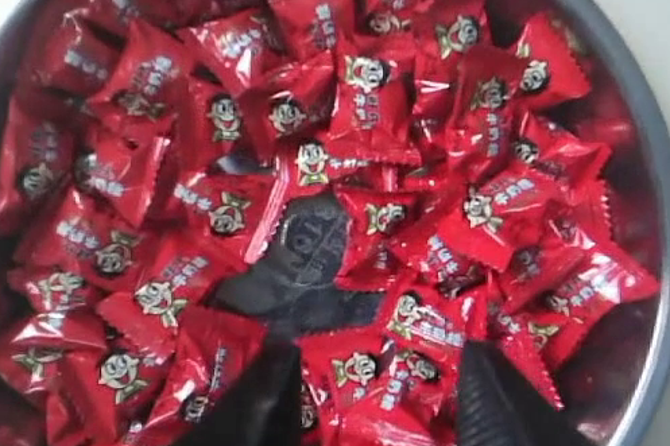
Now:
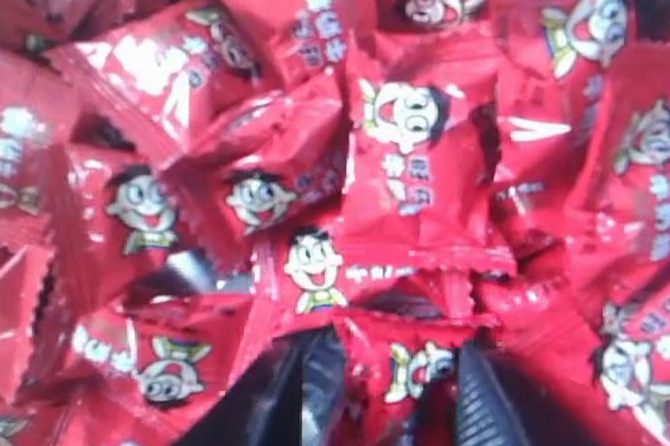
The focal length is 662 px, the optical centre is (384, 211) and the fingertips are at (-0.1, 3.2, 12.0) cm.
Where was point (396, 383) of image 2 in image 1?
[371, 224]
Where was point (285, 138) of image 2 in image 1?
[303, 83]
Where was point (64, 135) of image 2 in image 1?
[187, 73]
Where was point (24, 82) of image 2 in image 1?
[167, 44]
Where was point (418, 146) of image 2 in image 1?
[373, 89]
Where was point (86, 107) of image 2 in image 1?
[197, 60]
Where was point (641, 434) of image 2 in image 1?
[484, 235]
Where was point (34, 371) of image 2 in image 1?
[149, 211]
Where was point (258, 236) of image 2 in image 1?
[282, 140]
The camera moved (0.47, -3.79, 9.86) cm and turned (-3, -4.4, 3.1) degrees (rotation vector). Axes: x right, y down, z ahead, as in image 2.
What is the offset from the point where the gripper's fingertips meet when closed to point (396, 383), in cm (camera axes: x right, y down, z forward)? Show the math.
Same point in image 1: (371, 224)
Lens distortion: small
Corrected for the turn = (371, 224) rotated by (3, 4.4, -3.1) degrees = (422, 189)
Disparity in y = 189 - 383 = -194 px
Pixels from centre = 189 - 211 = -22 px
Depth = (focal length × move down - pixels from centre × move ahead) / disparity = (662 × (-3.79) - (-22) × 9.86) / (-194) = (-2508.98 - (-216.92)) / (-194) = -2292.06 / (-194) = 11.8 cm
Right of the camera = (x - centre x) × depth / focal length = (396 - 384) × 11.8 / 662 = 0.2 cm
Down from the camera = (y - centre y) × depth / focal length = (383 - 211) × 11.8 / 662 = 3.1 cm
Offset = (right, down, depth) - fingertips = (0.2, 3.1, 11.8) - (-0.1, 3.2, 12.0) = (0.3, -0.1, -0.2) cm
Between the fingers? yes
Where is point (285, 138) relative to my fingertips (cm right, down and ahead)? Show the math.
Same point in image 1: (303, 83)
Lens distortion: small
Corrected for the turn = (303, 83) rotated by (3, 4.4, -3.1) degrees = (346, 51)
Disparity in y = 51 - 138 = -87 px
Pixels from centre = 51 - 211 = -160 px
Depth = (focal length × move down - pixels from centre × move ahead) / disparity = (662 × (-3.79) - (-160) × 9.86) / (-87) = (-2508.98 - (-1577.6)) / (-87) = -931.38 / (-87) = 10.7 cm
Right of the camera = (x - centre x) × depth / focal length = (285 - 384) × 10.7 / 662 = -1.6 cm
Down from the camera = (y - centre y) × depth / focal length = (138 - 211) × 10.7 / 662 = -1.2 cm
Offset = (right, down, depth) - fingertips = (-1.6, -1.2, 10.7) - (-0.1, 3.2, 12.0) = (-1.5, -4.4, -1.3) cm
Between the fingers? no
